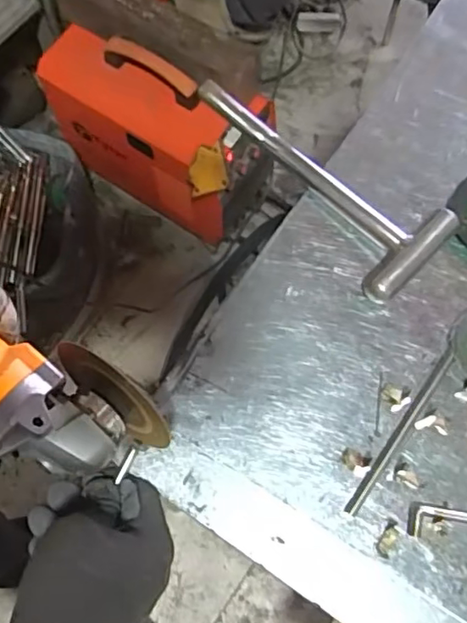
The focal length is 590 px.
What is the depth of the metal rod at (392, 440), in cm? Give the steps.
Edges: (452, 351), (350, 515)
Real size ~ 14.5 cm
Size in pixels = sqrt((452 - 350)**2 + (515 - 351)**2) = 193 px
Depth = focal length * real size / size in pixels = 590 * 14.5 / 193 = 44.3 cm
